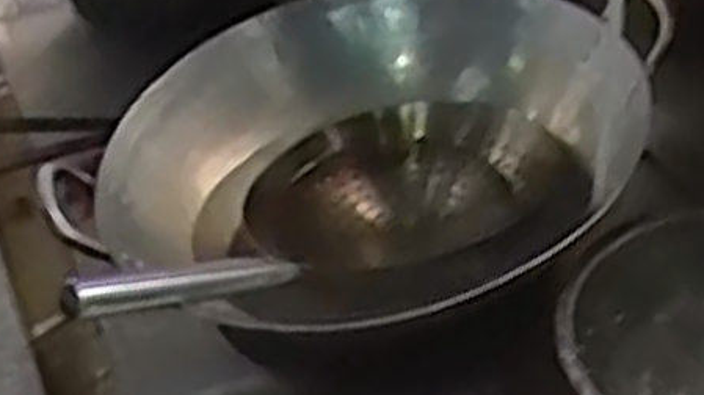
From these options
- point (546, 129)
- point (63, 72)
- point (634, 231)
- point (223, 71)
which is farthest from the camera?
point (63, 72)

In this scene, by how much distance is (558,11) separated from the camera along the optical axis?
112.3cm

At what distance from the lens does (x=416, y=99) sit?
1.147 m

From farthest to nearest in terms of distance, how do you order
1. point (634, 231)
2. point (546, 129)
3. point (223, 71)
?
point (223, 71) → point (546, 129) → point (634, 231)

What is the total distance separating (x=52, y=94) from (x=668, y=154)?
0.700 metres

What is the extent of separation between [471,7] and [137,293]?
45.7 centimetres

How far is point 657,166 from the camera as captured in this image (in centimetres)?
119.3

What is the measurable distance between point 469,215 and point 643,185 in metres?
0.196

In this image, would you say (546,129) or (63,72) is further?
(63,72)

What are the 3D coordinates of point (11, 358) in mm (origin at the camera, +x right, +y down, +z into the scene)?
(-311, 147, 1130)

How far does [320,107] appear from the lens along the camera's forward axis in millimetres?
1224

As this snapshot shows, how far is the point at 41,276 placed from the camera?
3.817 ft

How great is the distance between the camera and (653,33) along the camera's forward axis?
1057mm

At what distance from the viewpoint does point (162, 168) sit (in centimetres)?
114.2

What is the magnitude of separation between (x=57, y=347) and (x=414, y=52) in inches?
17.10

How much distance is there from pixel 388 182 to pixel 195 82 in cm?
21.2

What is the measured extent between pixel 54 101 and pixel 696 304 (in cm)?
78.7

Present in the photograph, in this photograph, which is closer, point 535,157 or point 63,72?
point 535,157

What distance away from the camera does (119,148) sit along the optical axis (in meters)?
1.146

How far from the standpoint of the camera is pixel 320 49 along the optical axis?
1.216m

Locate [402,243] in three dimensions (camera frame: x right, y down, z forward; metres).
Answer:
(0.048, 0.044, 1.159)

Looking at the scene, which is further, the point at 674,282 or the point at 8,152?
the point at 8,152

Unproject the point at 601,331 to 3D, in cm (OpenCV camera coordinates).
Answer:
(20.6, 11.1, 98.7)
